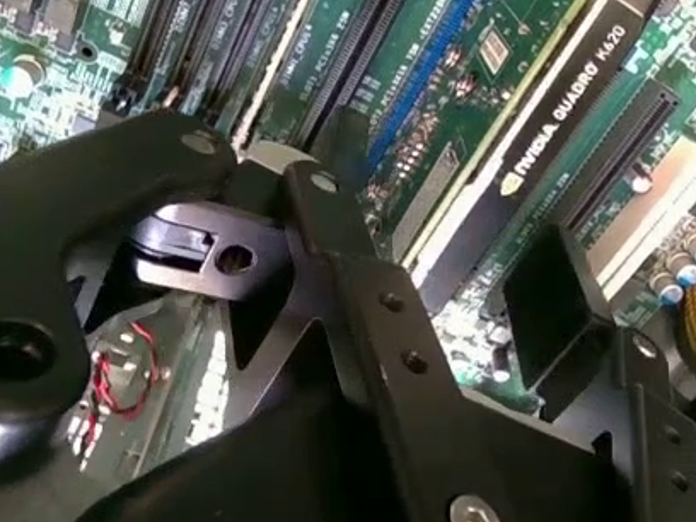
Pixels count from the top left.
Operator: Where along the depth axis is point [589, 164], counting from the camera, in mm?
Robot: 195 millimetres.
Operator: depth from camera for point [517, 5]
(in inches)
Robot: 5.1 inches.
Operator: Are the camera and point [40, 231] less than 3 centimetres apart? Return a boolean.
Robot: False
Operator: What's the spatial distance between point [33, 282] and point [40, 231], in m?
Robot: 0.008 metres.
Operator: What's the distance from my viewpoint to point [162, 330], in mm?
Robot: 223 millimetres.
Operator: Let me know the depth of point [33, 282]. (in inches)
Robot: 2.8 inches.
